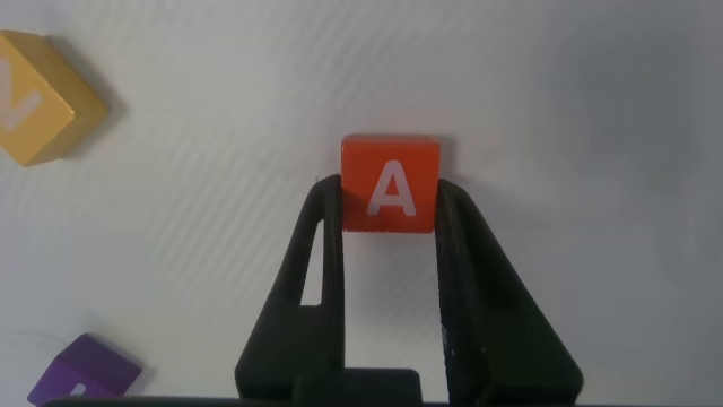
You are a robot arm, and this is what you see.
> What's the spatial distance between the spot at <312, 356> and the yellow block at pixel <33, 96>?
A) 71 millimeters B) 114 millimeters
B) 114 millimeters
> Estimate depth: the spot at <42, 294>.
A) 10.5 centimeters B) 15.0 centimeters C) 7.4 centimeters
B) 15.0 centimeters
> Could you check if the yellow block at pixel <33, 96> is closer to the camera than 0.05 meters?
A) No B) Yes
A) No
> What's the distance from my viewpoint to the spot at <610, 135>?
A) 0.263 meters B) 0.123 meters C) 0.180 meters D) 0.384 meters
B) 0.123 meters
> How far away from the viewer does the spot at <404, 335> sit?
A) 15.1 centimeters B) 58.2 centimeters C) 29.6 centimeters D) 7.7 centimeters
A) 15.1 centimeters
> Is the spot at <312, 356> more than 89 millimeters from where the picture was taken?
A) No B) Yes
A) No
